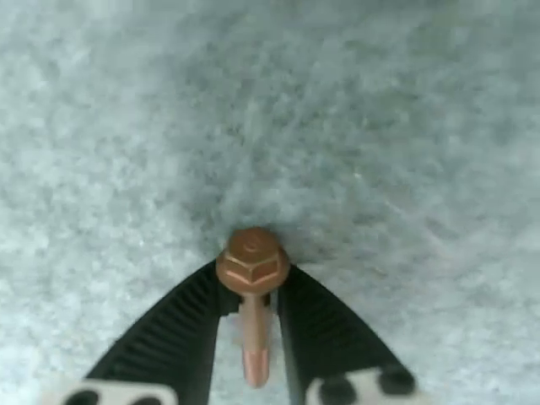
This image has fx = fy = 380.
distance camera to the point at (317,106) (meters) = 0.090
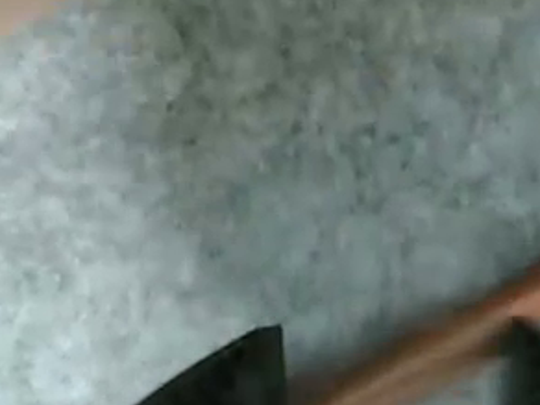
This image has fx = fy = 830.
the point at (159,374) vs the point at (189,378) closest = point at (189,378)
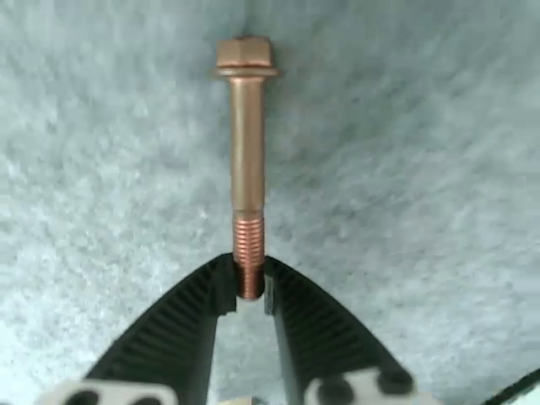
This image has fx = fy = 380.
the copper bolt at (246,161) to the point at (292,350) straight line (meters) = 0.051
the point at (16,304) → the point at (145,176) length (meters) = 0.108
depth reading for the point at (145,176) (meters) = 0.136
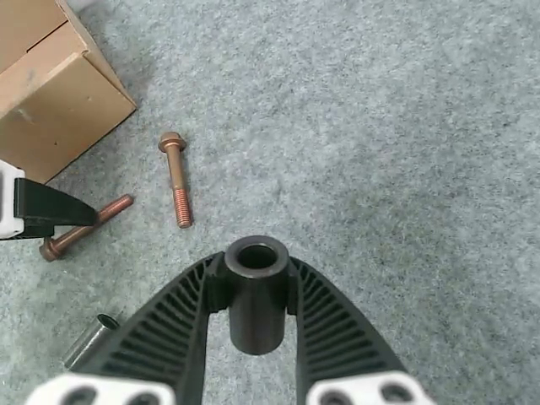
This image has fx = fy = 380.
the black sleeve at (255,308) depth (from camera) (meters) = 0.119
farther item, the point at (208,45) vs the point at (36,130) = point at (208,45)
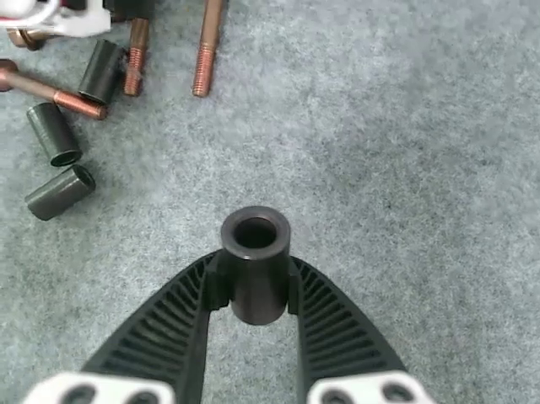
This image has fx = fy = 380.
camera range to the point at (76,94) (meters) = 0.232
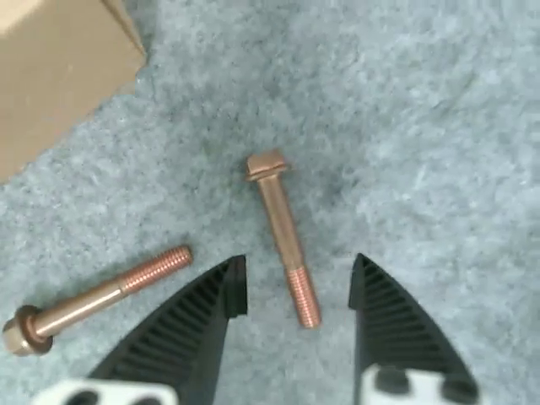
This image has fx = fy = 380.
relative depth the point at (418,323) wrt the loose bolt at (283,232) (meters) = -0.064
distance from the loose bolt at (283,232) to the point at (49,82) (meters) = 0.096
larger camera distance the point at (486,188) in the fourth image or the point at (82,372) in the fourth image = point at (486,188) in the fourth image
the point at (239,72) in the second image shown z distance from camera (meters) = 0.122
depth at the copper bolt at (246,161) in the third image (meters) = 0.106
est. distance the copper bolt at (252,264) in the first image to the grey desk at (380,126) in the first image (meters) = 0.050
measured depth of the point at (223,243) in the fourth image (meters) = 0.257
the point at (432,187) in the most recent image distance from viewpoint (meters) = 0.167
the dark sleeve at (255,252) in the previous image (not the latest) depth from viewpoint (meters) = 0.097
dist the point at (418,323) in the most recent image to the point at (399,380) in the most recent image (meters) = 0.020
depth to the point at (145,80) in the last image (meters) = 0.159
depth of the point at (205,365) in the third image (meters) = 0.094
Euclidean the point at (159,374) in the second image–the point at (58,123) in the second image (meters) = 0.043
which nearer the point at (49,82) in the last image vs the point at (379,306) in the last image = point at (379,306) in the last image
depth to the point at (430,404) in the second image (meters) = 0.134
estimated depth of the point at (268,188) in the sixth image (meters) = 0.151
